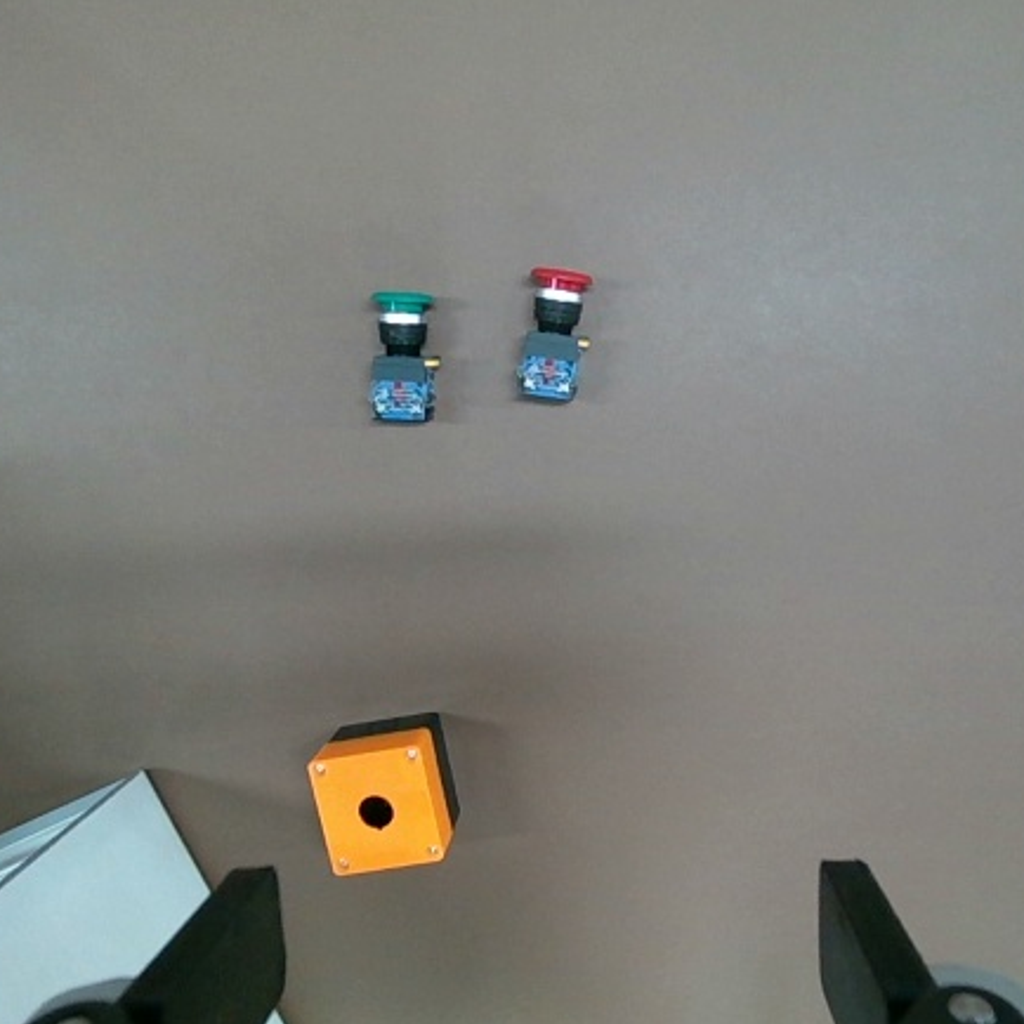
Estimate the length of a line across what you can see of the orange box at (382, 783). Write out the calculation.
Physical size ≈ 9.3 cm
Opposite edges: (373, 724), (395, 866)
Size in the image = sqrt((395 - 373)^2 + (866 - 724)^2) = 144 px
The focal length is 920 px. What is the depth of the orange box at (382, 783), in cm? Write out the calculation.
Distance = focal length * physical size / size in the image = 920 * 9.3 / 144 = 59.4 cm
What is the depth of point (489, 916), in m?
0.65
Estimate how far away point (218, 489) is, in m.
0.60
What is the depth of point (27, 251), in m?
0.58
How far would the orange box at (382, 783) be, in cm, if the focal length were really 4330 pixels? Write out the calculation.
Distance = focal length * physical size / size in the image = 4330 * 9.3 / 144 = 279.6 cm
